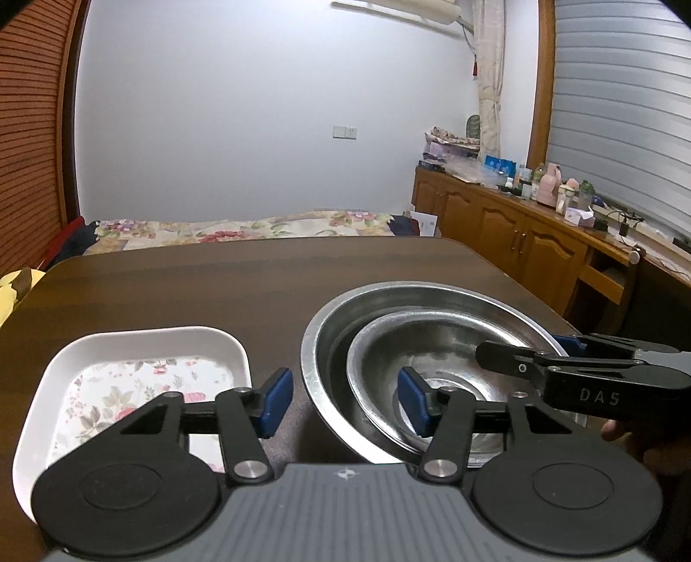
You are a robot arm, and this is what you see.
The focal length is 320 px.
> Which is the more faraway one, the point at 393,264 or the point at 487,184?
My answer is the point at 487,184.
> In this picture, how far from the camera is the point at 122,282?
Roughly 0.32 m from the viewpoint.
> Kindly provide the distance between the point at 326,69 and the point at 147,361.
My estimate is 2.23 m.
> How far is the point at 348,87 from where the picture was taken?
Close to 1.86 m.
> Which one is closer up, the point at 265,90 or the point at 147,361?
That's the point at 147,361.
